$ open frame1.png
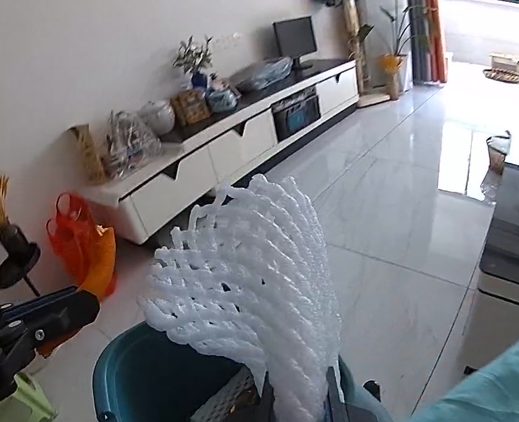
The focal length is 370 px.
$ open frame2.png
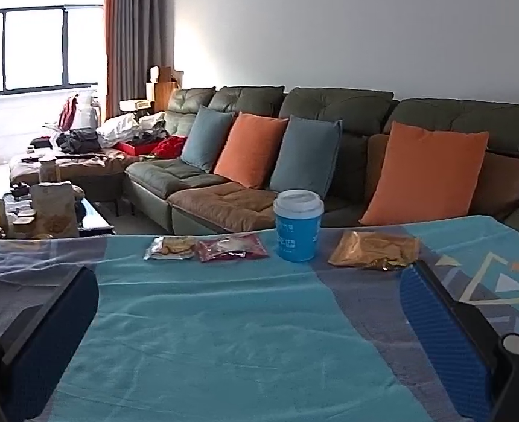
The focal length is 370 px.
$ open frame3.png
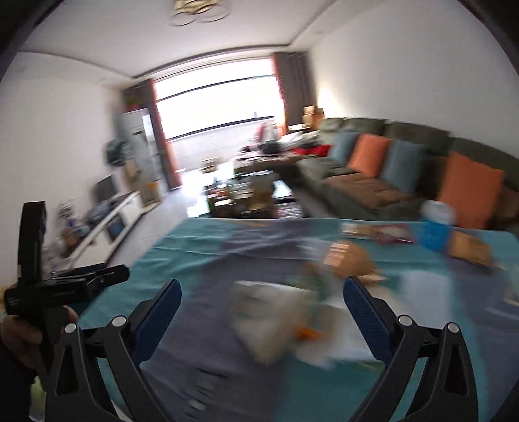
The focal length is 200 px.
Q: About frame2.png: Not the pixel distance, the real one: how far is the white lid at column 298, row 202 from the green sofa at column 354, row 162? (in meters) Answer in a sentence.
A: My estimate is 1.26 m.
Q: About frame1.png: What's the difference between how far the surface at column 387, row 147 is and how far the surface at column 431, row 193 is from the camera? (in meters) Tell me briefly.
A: Just about 0.49 m.
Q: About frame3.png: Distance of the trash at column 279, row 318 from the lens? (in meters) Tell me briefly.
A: Around 0.18 m.
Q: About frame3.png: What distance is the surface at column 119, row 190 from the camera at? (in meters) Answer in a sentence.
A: It's 2.61 m away.
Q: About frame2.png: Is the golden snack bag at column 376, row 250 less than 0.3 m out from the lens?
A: nope
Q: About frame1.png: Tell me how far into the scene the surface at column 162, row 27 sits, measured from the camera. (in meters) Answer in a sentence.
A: I'd estimate 1.74 m.
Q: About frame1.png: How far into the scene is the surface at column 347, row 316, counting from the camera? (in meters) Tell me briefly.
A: 1.12 m.
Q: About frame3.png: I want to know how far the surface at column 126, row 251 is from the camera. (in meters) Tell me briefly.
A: Depth: 1.88 m.
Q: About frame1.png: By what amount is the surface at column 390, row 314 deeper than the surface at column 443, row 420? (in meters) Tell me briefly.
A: 0.93 m behind.
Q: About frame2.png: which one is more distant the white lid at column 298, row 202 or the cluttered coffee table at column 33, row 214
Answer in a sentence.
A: The cluttered coffee table is farther.
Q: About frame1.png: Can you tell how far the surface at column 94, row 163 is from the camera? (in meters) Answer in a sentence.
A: It's about 1.53 m away.
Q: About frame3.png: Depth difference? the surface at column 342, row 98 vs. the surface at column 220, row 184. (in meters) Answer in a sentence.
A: My estimate is 0.66 m.
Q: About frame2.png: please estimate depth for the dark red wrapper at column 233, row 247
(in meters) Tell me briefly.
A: Maybe 0.48 m.
